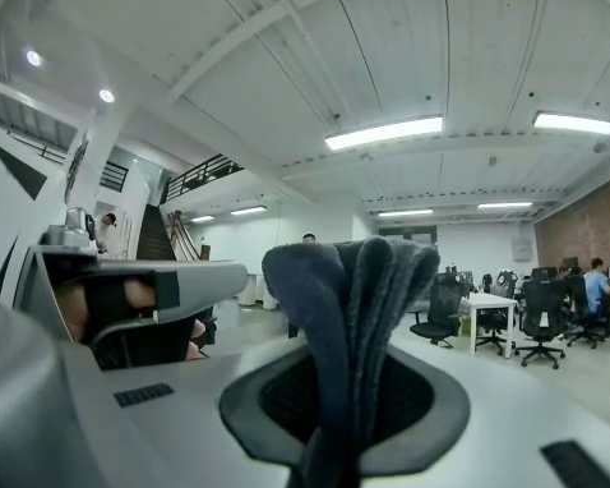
Prompt: Which object lies further away from the lens, the spot at (257, 138) or the spot at (309, 162)?
Response: the spot at (309, 162)

Prompt: Give the depth of the spot at (485, 254) relative to the camera. (Unit: centimeters)
Response: 350 cm

Prompt: the spot at (383, 79) further from lens than the spot at (249, 253)
(Y/N)
Response: N

Prompt: The spot at (366, 217) is how far from the camera? (Unit: centimeters)
Response: 460 cm

